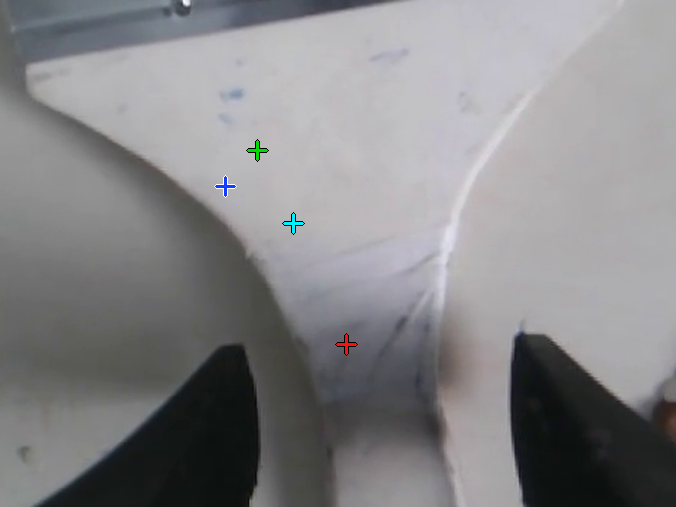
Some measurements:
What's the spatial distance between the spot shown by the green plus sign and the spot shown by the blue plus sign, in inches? 0.3 in
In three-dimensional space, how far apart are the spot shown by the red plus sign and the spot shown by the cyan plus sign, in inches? 0.9 in
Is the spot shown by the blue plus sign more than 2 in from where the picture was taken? yes
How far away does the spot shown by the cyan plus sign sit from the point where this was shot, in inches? 4.5 in
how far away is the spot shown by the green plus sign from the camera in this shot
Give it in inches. 4.4 in
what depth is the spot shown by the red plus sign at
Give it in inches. 4.8 in
